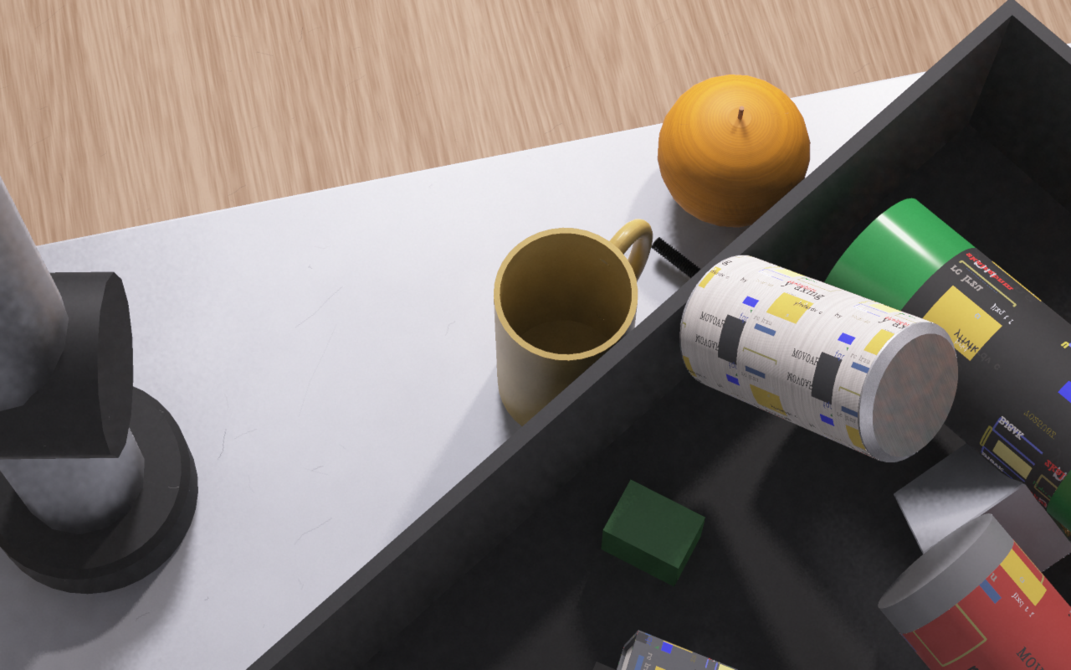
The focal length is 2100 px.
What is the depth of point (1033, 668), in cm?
93.1
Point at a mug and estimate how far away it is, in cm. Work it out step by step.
Position in the image: (563, 309)
Edges: (496, 356), (648, 222)
Span in pixels = √((648 - 496)² + (356 - 222)²) = 203 px
Real span ≈ 10.1 cm
Depth = focal length × real span / span in pixels = 2100 × 10.1 / 203 = 104.5 cm
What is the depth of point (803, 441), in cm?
110.7
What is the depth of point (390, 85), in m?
1.964
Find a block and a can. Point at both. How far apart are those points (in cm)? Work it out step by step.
Block: pixel (652, 533), depth ≈ 105.3 cm
Can: pixel (820, 357), depth ≈ 93.9 cm
Offset in the image plane ≈ 11.3 cm
Depth offset = 105.3 - 93.9 = 11.4 cm
Distance = √(offset in the image plane² + depth offset²) = √(11.3² + 11.4²) = 16.1 cm
